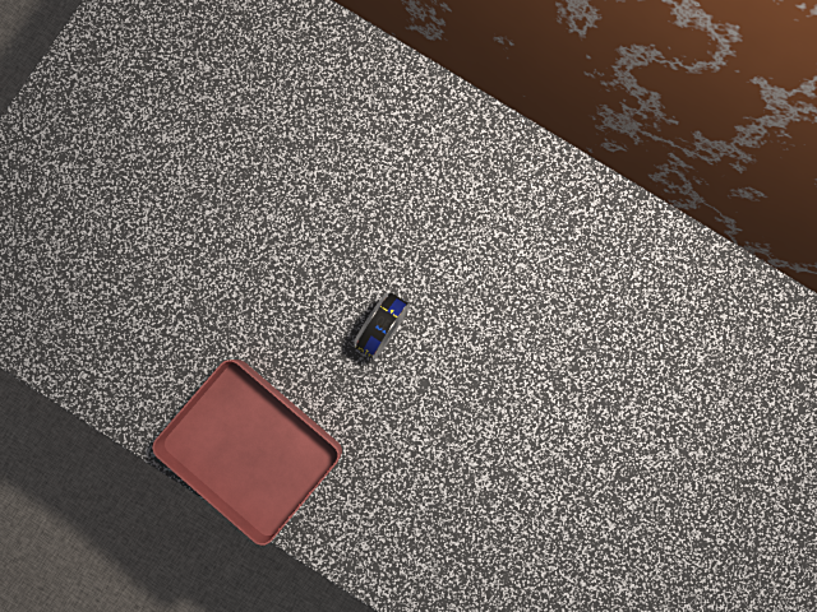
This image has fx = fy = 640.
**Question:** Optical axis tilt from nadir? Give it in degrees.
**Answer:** 5°

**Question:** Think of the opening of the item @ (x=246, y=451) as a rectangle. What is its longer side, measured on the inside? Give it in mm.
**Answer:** 191 millimetres

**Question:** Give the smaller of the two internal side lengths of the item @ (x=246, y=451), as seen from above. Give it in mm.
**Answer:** 151 millimetres

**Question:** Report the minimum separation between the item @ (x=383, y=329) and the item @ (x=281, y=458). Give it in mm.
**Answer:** 111 millimetres

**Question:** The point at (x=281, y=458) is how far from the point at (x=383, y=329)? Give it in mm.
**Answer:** 230 millimetres

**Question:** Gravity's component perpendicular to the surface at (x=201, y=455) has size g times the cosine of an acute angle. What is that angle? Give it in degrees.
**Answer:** 0°

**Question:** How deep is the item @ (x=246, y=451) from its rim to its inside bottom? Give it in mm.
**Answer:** 35 millimetres

